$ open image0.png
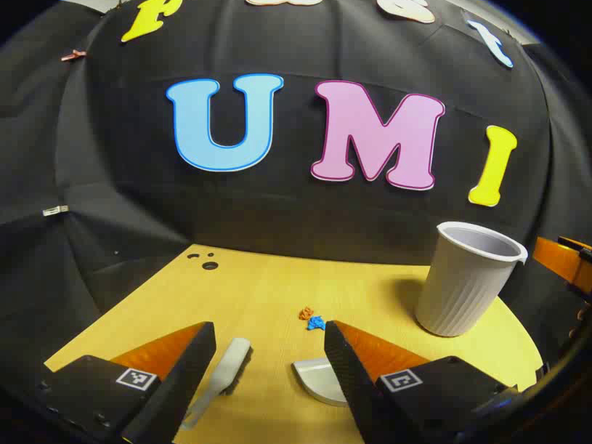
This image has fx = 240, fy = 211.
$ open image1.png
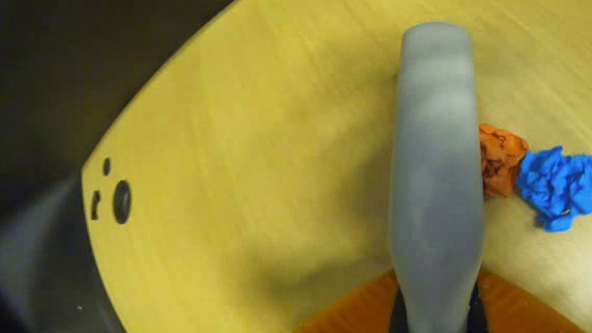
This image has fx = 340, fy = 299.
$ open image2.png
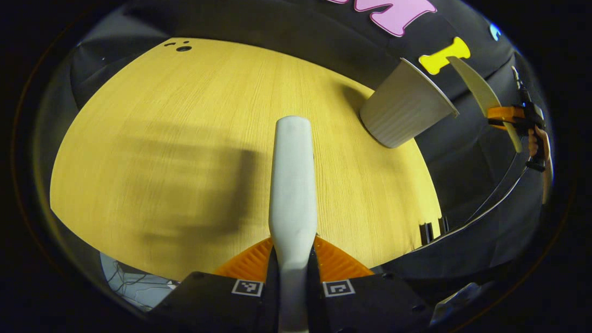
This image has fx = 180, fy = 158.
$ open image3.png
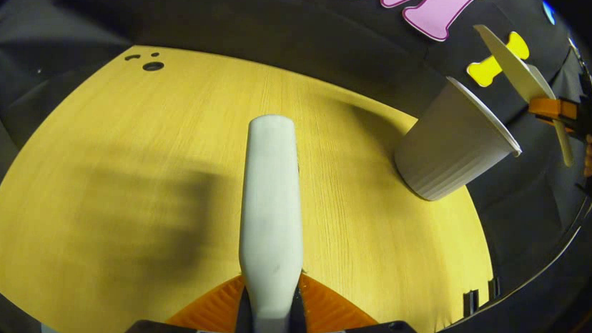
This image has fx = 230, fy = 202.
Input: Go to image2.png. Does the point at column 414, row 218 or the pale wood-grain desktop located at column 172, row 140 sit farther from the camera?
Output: point at column 414, row 218
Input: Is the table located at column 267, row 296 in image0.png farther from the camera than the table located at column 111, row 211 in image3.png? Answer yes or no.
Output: yes
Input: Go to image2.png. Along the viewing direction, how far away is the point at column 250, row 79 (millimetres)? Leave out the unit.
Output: 367
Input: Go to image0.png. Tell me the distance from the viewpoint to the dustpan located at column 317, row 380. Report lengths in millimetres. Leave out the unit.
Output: 311
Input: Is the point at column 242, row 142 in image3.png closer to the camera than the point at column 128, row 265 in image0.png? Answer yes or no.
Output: yes
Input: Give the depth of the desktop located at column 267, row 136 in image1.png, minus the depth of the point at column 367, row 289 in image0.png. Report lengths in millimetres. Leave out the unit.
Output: -410
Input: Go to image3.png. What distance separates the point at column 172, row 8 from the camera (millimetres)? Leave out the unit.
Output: 356
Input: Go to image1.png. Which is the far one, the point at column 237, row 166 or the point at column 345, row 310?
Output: point at column 237, row 166
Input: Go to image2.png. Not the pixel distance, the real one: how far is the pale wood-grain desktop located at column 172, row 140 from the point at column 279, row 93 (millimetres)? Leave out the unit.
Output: 270
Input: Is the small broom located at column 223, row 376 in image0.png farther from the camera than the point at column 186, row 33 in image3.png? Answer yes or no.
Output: no
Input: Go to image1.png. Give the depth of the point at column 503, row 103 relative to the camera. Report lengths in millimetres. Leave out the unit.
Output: 143
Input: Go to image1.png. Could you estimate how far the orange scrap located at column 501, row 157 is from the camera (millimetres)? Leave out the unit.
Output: 128
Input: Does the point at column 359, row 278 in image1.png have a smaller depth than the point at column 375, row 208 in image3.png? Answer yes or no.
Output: yes
